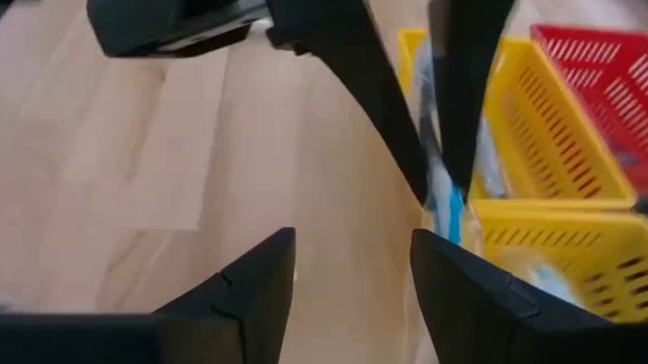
<question>Measured only along the gripper's pointing direction, how far away from the fingertips is the red basket seen at x=613, y=98?</question>
<answer>24.0 cm along the approach axis.</answer>
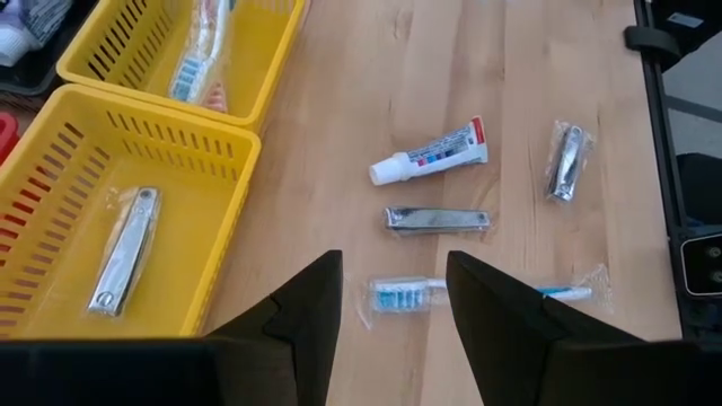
<question>Measured only along the gripper's pointing direction, how far away from the fingertips is the wrapped toothbrush seen at x=397, y=296?</question>
<answer>10.3 cm along the approach axis.</answer>
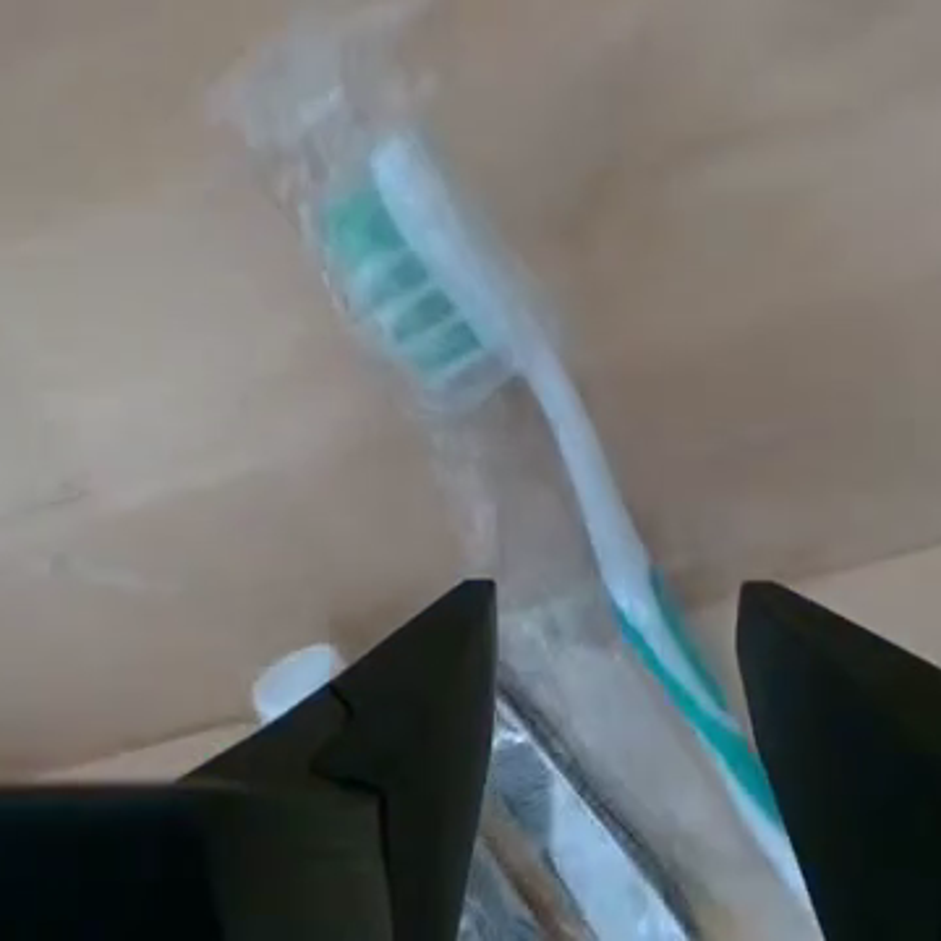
<question>Measured only along the gripper's pointing direction, how far away from the fingertips is the toothbrush handle seen at x=680, y=673?</question>
<answer>2.9 cm along the approach axis.</answer>
